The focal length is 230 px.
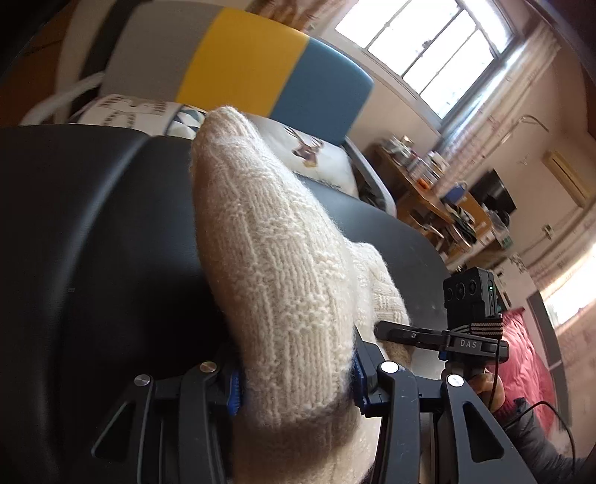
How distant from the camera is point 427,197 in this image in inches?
43.16

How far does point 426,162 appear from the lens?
1181 mm

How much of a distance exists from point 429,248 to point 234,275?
741 mm

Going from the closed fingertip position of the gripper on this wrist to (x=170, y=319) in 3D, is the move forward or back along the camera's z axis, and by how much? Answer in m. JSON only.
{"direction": "forward", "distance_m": 0.052}

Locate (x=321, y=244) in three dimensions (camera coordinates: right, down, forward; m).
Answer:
(0.009, -0.006, 0.092)

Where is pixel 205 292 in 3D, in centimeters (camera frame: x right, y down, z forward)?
(-9.4, 3.4, 21.8)

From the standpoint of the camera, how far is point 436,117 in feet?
3.904

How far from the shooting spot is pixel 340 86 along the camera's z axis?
29.97 inches

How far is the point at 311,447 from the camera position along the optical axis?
7.4 centimetres

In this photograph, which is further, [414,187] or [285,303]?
[414,187]

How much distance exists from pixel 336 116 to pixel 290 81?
0.264 m

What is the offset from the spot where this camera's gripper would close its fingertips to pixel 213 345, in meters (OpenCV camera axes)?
(-0.078, 0.045, 0.060)

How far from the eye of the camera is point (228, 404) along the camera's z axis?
6.5cm

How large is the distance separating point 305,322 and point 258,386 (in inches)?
1.23

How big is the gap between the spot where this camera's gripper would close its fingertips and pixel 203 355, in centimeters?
11.0

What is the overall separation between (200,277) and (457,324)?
298 mm

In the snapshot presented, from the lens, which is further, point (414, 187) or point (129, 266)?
point (414, 187)

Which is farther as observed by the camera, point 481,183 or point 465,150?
point 481,183

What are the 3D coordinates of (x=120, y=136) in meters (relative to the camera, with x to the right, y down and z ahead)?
(-0.315, -0.217, 0.269)

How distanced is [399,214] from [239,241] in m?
1.267

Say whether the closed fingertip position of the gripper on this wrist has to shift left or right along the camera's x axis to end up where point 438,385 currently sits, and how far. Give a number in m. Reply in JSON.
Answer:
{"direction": "right", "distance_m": 0.056}

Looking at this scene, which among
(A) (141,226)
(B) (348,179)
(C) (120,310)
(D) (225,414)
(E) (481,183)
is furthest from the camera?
(E) (481,183)

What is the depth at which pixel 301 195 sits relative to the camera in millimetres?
101

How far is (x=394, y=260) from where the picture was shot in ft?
1.543

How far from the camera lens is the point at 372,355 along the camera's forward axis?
3.49 inches

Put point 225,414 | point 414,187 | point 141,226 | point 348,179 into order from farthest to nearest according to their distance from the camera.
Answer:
1. point 414,187
2. point 348,179
3. point 141,226
4. point 225,414

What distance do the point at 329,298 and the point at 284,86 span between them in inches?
36.90
